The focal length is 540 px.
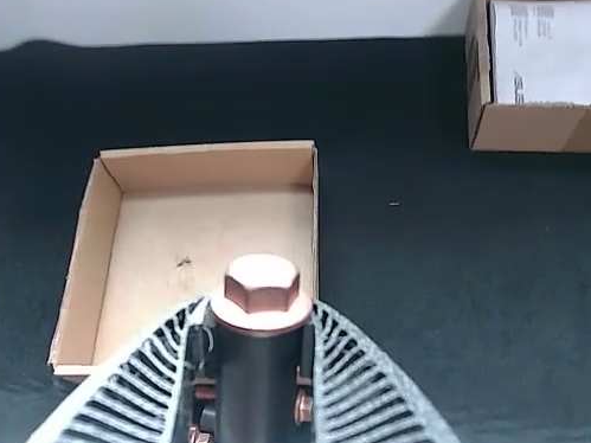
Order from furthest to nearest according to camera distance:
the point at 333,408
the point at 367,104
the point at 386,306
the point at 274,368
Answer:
the point at 367,104 → the point at 386,306 → the point at 274,368 → the point at 333,408

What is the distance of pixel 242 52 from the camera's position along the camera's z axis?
47.9 centimetres

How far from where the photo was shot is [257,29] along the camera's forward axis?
18.11 inches

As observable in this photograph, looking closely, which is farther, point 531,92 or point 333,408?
point 531,92

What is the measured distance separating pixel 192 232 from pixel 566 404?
0.859 ft

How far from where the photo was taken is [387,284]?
0.363m

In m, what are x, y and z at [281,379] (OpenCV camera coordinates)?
(-0.003, 0.035, 0.119)

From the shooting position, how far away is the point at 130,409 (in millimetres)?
90

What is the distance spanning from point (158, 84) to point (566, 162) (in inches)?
13.06

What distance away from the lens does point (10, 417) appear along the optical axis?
1.142ft

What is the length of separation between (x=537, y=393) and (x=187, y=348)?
0.277 meters

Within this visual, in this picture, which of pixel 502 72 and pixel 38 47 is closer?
pixel 502 72

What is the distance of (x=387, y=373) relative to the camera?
10.0 cm

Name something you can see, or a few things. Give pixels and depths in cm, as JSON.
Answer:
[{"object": "sleeved bolt", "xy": [250, 389], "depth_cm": 11.8}]

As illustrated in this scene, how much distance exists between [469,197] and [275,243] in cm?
14.1

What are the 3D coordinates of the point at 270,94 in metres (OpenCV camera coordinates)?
(-0.021, -0.107, 0.454)

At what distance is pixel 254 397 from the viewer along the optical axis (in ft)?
0.390

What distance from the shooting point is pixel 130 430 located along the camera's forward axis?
0.282 ft
